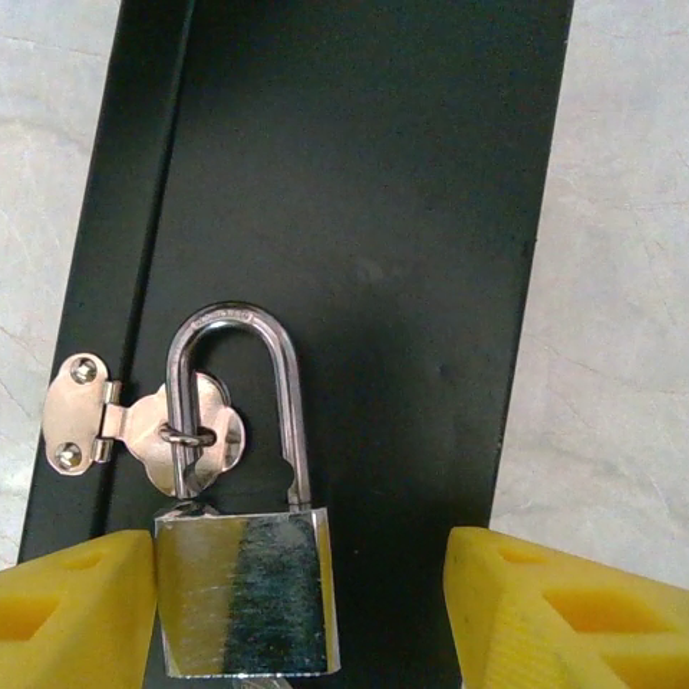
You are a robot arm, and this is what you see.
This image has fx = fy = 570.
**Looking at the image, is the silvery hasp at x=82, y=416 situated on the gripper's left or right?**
For the silvery hasp at x=82, y=416, it's left.

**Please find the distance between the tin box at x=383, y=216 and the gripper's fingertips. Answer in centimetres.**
It measures 6.4 cm.

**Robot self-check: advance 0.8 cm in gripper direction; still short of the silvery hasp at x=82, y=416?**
Yes

